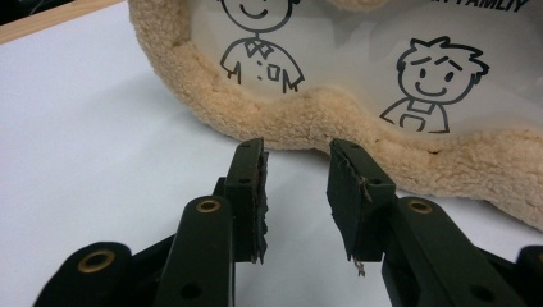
Prompt: What's the depth to the garment near (255,60) (cm)? Round it.
Response: approximately 14 cm

Prompt: How much length does the garment near (255,60) have (cm)? Round it.
Response: approximately 4 cm

